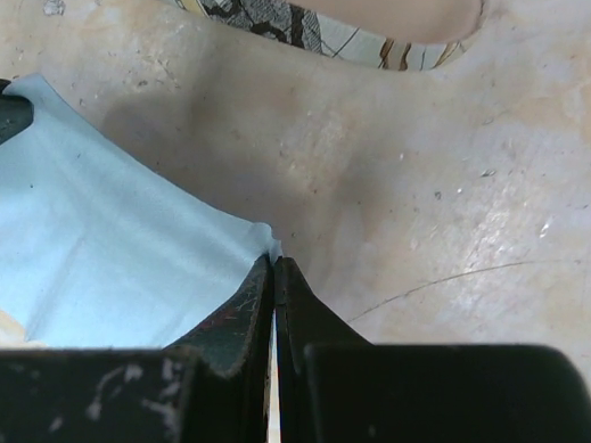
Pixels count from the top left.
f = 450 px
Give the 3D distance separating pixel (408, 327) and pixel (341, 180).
6.0cm
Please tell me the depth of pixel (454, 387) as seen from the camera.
3.3cm
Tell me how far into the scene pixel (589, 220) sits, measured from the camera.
14.7cm
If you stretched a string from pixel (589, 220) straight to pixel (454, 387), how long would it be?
14.3cm
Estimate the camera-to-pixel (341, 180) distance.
16.2cm
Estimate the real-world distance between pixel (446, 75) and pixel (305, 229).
7.3cm
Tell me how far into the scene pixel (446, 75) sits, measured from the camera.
14.7cm
